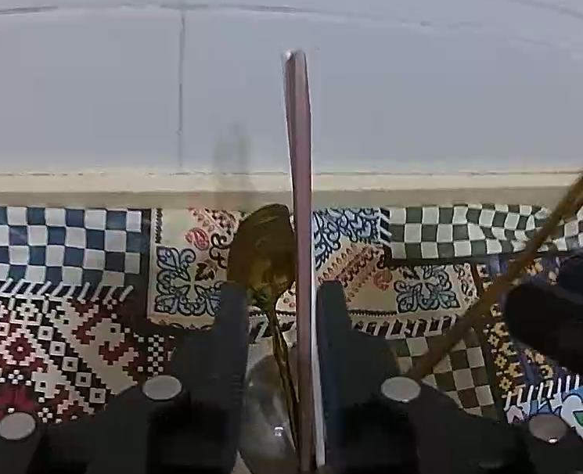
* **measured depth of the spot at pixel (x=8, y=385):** 0.26 meters
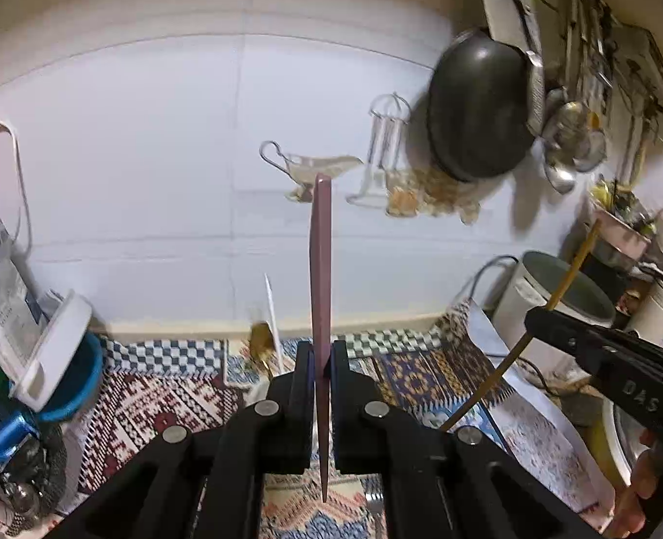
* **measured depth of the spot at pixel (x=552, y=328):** 0.14 meters
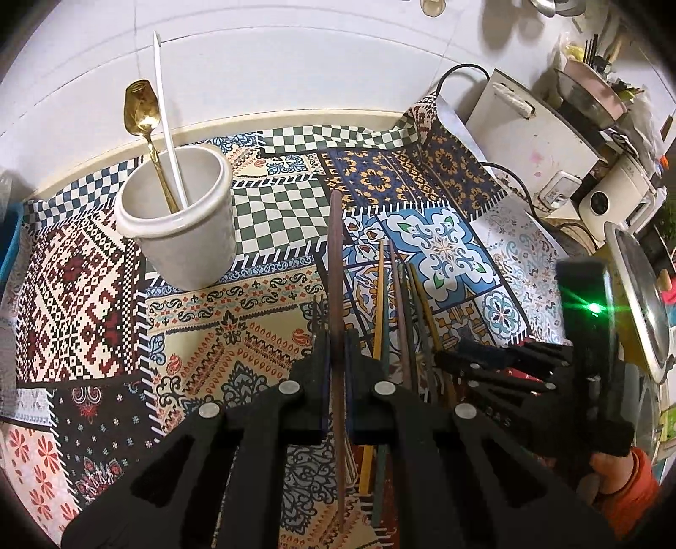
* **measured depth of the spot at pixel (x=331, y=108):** 0.34 meters
